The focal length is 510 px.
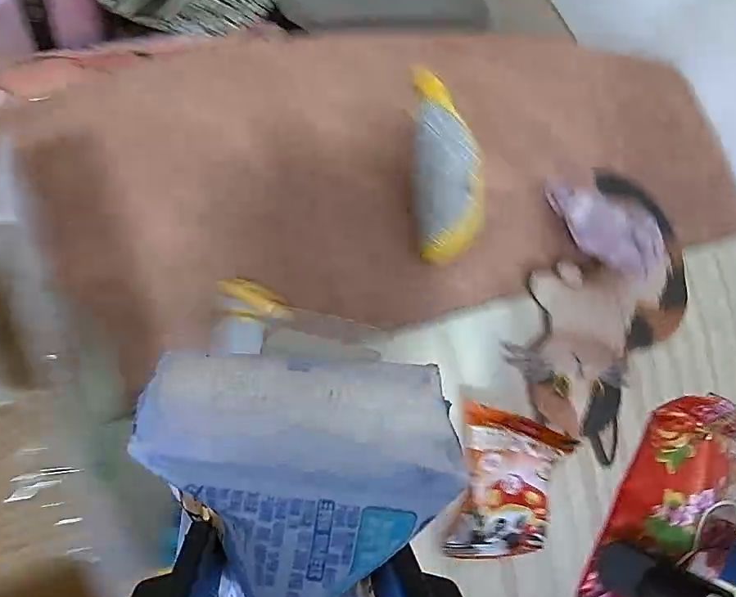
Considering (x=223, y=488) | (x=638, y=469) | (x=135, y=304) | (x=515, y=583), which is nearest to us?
(x=223, y=488)

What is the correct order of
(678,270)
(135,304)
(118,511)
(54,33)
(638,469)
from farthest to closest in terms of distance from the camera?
(54,33)
(678,270)
(135,304)
(118,511)
(638,469)

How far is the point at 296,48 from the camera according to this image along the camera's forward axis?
13.84 inches

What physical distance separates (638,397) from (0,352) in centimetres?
46.0

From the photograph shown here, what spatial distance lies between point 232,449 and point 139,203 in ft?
0.799

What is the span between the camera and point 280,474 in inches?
3.45

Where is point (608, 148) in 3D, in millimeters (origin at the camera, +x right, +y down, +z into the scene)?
(239, -157, 443)

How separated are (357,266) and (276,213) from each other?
6.1 centimetres

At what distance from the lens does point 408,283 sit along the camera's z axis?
0.330 metres

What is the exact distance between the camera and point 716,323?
1.479 feet

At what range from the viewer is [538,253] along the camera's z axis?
1.230 feet

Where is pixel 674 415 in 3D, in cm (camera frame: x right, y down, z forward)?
(11.2, 3.5, 15.3)

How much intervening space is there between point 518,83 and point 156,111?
0.307 metres

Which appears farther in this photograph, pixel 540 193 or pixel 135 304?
pixel 540 193

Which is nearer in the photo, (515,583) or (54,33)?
(515,583)

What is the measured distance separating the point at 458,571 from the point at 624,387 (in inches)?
8.12

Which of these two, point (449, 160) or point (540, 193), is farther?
point (540, 193)

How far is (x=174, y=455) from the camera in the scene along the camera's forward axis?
0.087 meters

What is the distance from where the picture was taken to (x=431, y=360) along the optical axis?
0.323 m

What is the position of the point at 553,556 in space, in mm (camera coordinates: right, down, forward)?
(147, 183, 322)

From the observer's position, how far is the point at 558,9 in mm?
736

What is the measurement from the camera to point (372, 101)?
1.176ft

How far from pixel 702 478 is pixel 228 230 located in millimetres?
276
